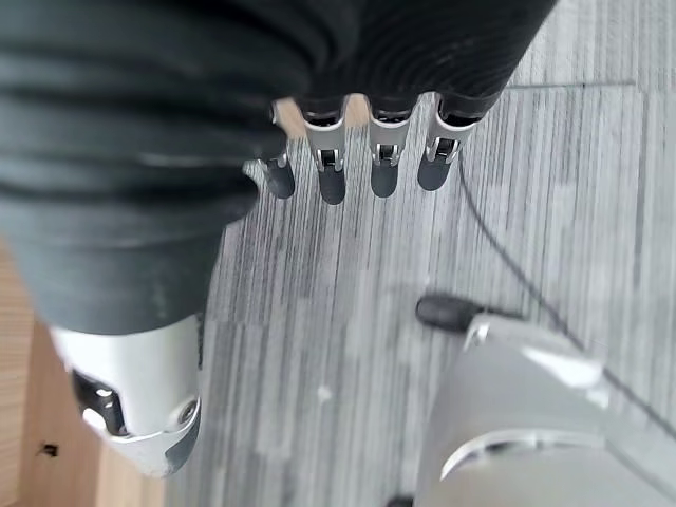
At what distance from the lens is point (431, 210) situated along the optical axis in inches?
25.03

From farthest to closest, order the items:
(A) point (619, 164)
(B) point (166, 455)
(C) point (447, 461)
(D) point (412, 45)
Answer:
(A) point (619, 164) → (C) point (447, 461) → (B) point (166, 455) → (D) point (412, 45)

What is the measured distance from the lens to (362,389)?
0.634m

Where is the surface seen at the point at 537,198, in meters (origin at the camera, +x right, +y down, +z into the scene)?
(0.375, -0.129, 0.586)

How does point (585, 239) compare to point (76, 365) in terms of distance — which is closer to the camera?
point (76, 365)

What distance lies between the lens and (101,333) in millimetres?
68

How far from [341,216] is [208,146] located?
637mm

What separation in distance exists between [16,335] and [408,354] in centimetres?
84.3

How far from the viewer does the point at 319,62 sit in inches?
2.57

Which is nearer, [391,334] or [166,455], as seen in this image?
[166,455]

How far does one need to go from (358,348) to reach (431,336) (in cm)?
13.7

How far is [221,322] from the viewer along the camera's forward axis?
29.01 inches

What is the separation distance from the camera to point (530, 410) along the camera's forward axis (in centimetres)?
21.6

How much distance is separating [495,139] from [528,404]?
1.778ft

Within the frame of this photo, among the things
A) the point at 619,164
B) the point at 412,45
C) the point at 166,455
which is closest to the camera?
the point at 412,45

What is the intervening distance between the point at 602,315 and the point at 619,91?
15.17 inches

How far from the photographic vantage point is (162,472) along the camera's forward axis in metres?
0.107

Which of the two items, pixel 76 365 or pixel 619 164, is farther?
pixel 619 164

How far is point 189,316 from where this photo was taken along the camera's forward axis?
0.248ft

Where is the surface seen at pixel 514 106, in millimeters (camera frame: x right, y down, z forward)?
(350, -303, 609)

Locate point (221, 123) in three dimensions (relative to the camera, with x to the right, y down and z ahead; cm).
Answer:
(-1.7, -2.5, 5.7)

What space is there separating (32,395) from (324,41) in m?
0.998

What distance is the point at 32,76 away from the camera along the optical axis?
1.70 inches
